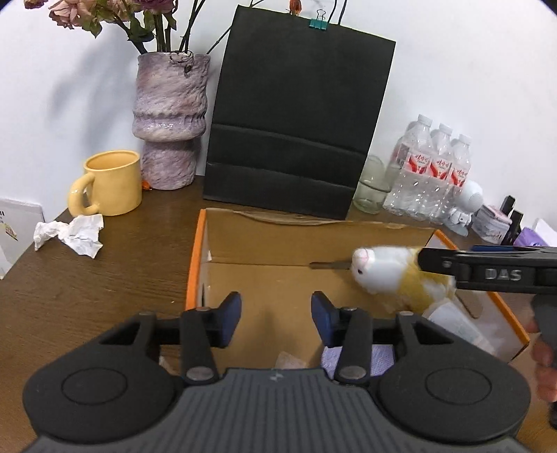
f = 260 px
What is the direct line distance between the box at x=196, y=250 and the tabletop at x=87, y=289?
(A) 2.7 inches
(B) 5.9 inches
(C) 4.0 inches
B
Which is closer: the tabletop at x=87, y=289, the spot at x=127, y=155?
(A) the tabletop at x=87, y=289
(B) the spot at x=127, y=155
A
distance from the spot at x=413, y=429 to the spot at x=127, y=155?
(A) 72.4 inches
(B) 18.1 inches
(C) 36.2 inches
B
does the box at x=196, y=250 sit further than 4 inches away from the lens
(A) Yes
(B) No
A
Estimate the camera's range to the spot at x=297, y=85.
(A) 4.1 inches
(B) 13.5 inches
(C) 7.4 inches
B
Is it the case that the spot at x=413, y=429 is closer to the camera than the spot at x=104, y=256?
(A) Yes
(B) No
A
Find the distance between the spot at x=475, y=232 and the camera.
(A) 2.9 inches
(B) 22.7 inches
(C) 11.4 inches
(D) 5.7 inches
B
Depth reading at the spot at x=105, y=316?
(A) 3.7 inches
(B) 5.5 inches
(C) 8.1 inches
C
